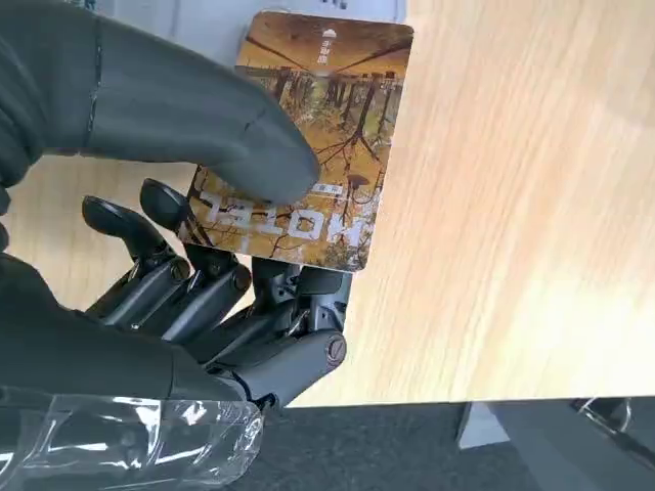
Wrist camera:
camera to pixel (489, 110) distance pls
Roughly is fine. I'd say 22 centimeters.
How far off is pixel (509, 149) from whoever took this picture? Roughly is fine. Around 23 centimeters.
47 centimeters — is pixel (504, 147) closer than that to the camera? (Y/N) Y.
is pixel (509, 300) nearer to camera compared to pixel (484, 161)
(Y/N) N.
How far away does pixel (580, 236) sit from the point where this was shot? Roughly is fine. Its depth is about 27 centimeters.
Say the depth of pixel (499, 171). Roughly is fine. Somewhere near 23 centimeters.
